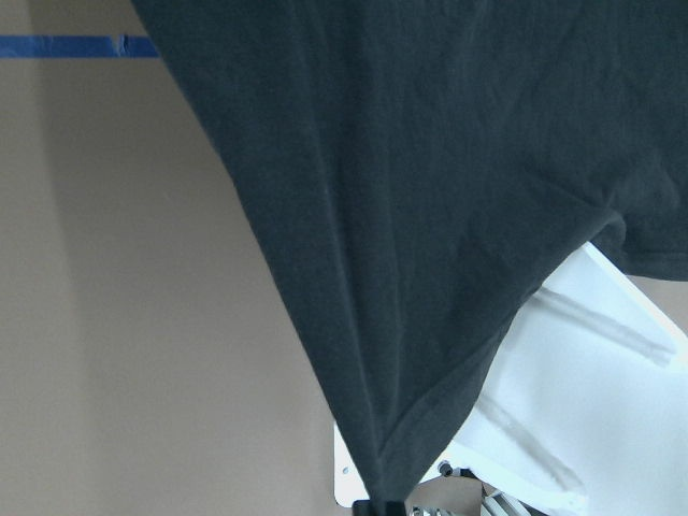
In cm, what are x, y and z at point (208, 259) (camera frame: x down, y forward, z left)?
(-0.1, 30.0, 8.2)

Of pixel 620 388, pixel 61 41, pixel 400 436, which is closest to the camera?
pixel 400 436

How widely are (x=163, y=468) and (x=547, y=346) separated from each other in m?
0.258

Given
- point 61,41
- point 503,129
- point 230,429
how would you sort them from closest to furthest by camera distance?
point 61,41 < point 503,129 < point 230,429

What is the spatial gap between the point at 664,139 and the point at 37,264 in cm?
41.7

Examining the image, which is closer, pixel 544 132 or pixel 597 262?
pixel 597 262

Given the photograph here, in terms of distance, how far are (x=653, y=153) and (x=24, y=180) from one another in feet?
1.311

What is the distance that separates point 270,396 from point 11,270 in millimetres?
174

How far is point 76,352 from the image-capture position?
28.8 cm

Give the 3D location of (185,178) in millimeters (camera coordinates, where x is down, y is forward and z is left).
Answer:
(-46, 280, 89)

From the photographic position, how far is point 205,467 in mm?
343

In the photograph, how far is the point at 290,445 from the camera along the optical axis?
0.364 m

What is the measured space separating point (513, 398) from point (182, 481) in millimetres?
225

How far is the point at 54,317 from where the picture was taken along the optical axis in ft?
0.911

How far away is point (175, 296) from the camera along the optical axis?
299mm

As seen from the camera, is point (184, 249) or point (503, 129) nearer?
point (184, 249)

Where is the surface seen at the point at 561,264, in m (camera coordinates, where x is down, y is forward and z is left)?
(0.002, 0.296, -0.129)

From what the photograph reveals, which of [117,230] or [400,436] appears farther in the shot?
[117,230]

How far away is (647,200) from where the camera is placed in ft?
1.166

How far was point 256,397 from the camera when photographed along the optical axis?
342 millimetres

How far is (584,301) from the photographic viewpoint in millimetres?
286

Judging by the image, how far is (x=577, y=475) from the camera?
10.98 inches

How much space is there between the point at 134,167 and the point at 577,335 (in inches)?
10.43
